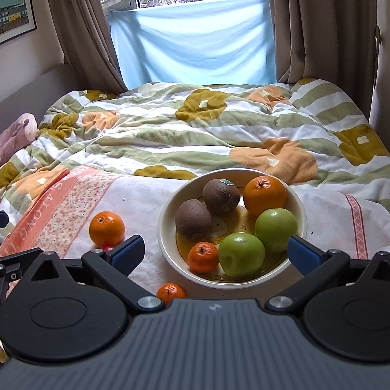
How far away does the small mandarin seen at (202, 256) sit from the point where this was shot?
[A] 117.3 cm [B] 25.1 cm [C] 253.2 cm [D] 54.3 cm
=> B
Not the pixel distance, the real one: how far is the cream bowl seen at (166, 240) from the point at (70, 195)?
[A] 28.6 cm [B] 42.0 cm
=> A
I need to know which is nearer the camera, the cream bowl seen at (166, 240) or the point at (148, 65).
[A] the cream bowl seen at (166, 240) [B] the point at (148, 65)
=> A
Estimate the distance from the camera to the point at (244, 362).
[A] 1.6 cm [B] 3.5 cm
=> B
What depth would a depth sensor at the camera report for the point at (70, 195)?
[A] 43.6 cm [B] 25.5 cm [C] 74.6 cm
=> A
Please determine whether the point at (276, 249) is closer to the camera than the point at (319, 23).
[A] Yes [B] No
=> A
